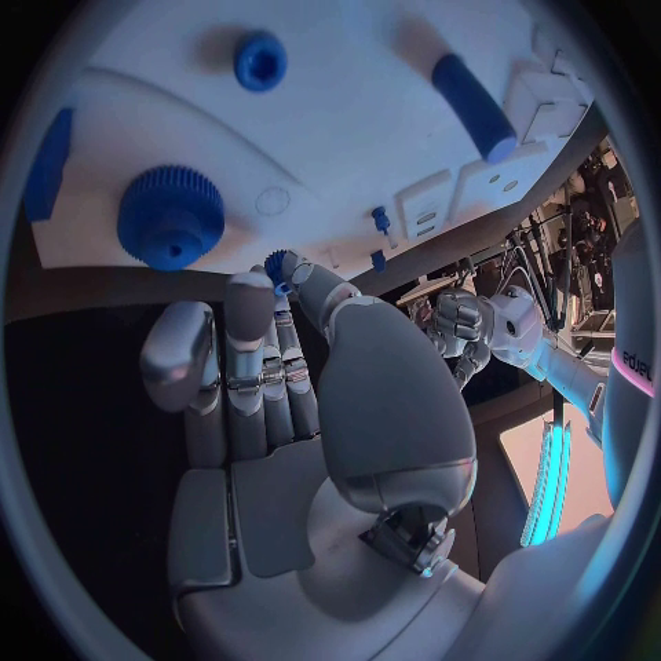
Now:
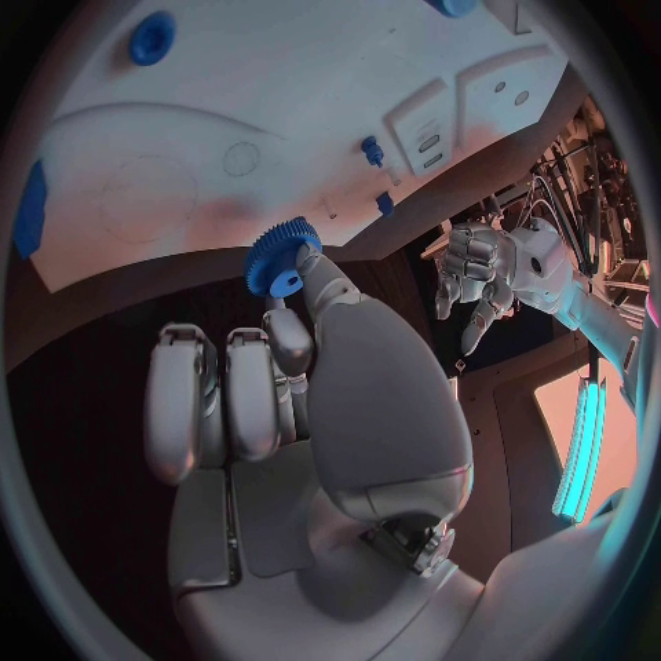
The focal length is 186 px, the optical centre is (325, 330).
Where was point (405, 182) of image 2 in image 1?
[400, 245]
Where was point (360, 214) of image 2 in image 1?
[356, 265]
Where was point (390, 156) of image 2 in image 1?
[393, 224]
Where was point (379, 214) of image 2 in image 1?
[371, 266]
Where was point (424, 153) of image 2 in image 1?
[420, 225]
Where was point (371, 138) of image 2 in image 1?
[381, 208]
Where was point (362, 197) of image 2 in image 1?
[361, 252]
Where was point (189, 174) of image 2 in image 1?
[223, 200]
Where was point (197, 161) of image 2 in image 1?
[235, 191]
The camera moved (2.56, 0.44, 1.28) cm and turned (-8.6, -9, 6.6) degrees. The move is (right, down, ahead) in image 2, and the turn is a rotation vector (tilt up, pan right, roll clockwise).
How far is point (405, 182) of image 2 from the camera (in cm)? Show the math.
Same point in image 1: (400, 245)
Lens distortion: too large to triangulate
Estimated depth ≈ 20.1 cm
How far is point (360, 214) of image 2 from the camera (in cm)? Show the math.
Same point in image 1: (356, 265)
Lens distortion: too large to triangulate
Estimated depth ≈ 24.5 cm
